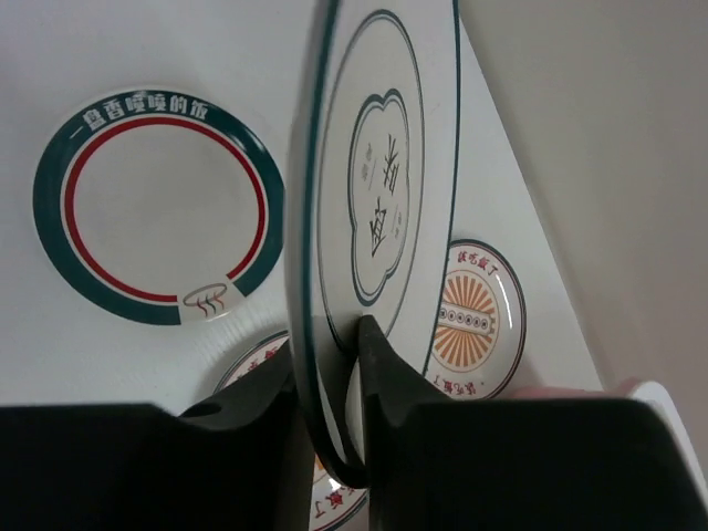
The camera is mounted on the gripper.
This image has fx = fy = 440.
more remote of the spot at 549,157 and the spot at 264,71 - the spot at 549,157
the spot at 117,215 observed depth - 0.316 m
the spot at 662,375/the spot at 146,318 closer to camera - the spot at 146,318
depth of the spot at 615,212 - 0.496 m
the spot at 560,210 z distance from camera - 0.548 m
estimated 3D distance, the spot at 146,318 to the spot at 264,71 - 0.231 m
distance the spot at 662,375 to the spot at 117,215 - 0.637 m
